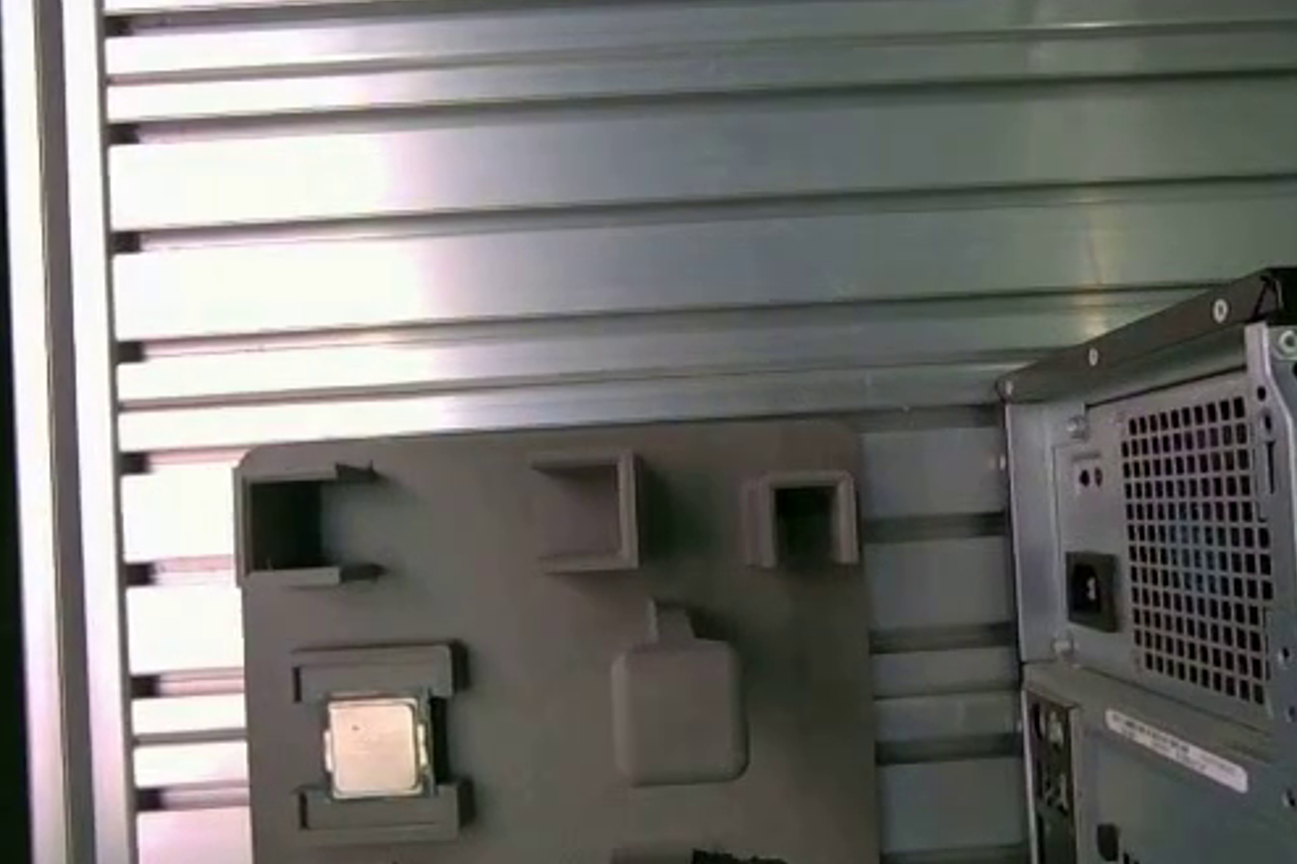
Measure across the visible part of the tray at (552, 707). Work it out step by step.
Real size ~ 21.9 cm
Edge pixels: (250, 750), (874, 718)
Apparent size = sqrt((874 - 250)**2 + (750 - 718)**2) = 625 px
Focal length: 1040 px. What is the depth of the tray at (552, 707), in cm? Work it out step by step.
Distance = focal length * real size / apparent size = 1040 * 21.9 / 625 = 36.4 cm
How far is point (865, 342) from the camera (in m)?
0.378
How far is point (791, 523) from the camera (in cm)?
35.8
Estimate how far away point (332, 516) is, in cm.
36.6
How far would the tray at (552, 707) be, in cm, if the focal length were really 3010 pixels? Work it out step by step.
Distance = focal length * real size / apparent size = 3010 * 21.9 / 625 = 105.5 cm
